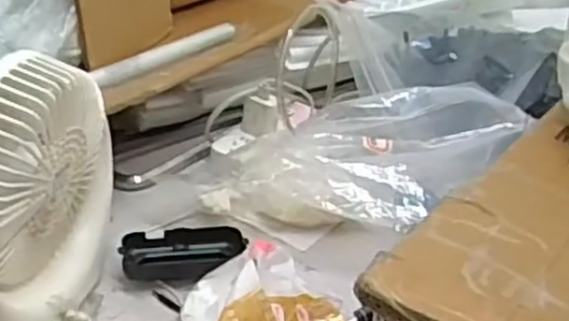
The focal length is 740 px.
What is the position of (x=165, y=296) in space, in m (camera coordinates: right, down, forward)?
(-0.103, 0.117, 0.630)

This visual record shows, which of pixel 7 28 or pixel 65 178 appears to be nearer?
pixel 65 178

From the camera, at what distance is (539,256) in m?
0.466

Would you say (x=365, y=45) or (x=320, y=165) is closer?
(x=320, y=165)

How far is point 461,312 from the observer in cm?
41.5

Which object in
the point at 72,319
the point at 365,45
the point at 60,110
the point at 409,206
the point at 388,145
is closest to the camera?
the point at 60,110

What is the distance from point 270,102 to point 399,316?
0.414 metres

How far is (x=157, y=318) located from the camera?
0.605 m

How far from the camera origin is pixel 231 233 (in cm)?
67.4

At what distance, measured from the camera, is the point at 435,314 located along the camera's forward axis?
1.345 ft

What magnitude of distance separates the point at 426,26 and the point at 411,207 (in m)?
0.459

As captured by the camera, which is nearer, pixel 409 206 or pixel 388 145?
pixel 409 206

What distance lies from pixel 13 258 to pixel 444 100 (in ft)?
1.529

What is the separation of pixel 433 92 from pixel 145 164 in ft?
1.057

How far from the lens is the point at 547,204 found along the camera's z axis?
0.519m

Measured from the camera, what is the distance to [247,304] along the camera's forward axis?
0.535 meters

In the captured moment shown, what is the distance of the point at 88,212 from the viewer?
0.625 metres

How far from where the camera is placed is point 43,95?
0.487 meters

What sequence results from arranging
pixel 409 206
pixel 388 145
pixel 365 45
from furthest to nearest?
pixel 365 45 → pixel 388 145 → pixel 409 206

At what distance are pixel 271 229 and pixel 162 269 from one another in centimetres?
12.5

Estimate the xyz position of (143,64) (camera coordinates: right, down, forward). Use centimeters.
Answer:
(-13.9, -9.5, 72.8)

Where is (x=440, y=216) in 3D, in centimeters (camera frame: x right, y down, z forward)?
(10.5, 3.8, 50.2)

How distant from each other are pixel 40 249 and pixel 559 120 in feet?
1.433
